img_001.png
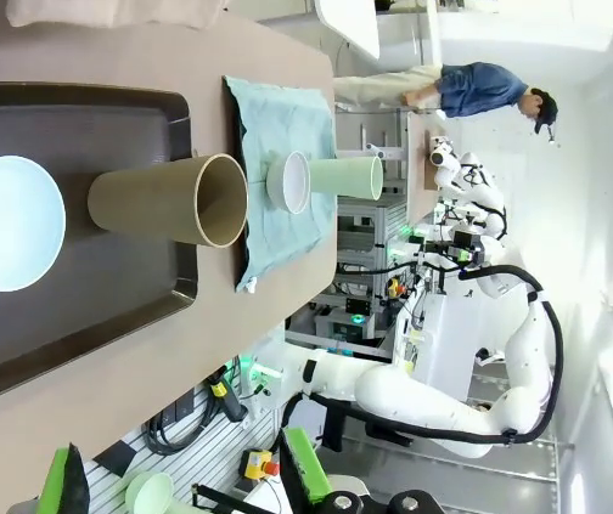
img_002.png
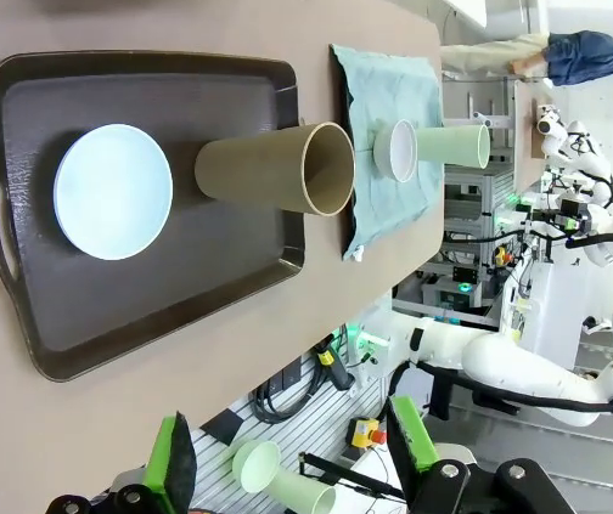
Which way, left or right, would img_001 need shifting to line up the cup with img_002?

right

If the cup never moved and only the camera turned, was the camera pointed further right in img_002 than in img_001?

no

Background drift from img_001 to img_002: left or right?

right

